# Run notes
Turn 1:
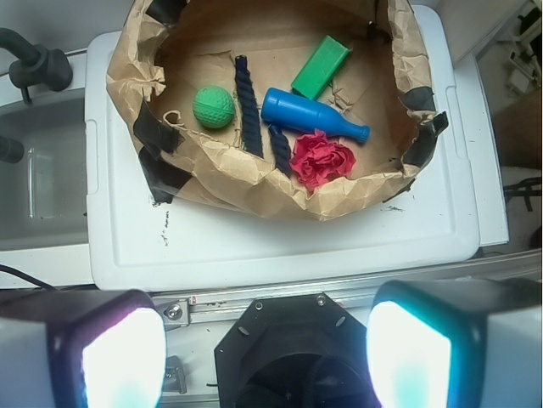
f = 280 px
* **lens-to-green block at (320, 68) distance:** 28 cm
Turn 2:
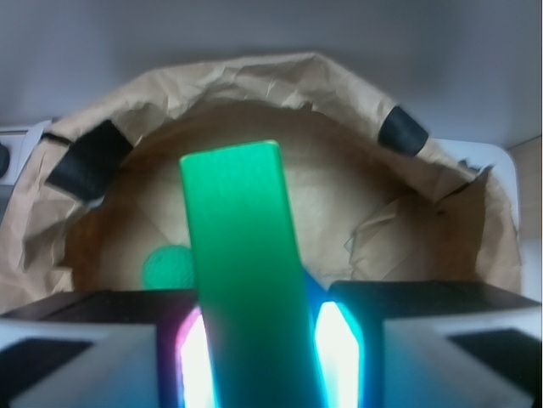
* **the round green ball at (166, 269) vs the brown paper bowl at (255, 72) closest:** The brown paper bowl
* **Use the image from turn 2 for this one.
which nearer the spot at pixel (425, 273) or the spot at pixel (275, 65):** The spot at pixel (275, 65)
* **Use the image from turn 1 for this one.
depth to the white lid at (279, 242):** 29 cm
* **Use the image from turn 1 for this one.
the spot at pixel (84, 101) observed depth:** 31 cm
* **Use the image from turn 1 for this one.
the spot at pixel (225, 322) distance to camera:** 29 cm
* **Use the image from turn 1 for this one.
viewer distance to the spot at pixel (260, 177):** 18 cm
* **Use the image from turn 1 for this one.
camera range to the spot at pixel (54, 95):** 33 cm
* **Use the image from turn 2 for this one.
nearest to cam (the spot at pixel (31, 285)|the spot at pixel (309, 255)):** The spot at pixel (31, 285)
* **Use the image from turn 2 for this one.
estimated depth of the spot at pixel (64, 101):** 20 cm
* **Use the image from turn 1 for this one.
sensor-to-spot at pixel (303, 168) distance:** 27 cm
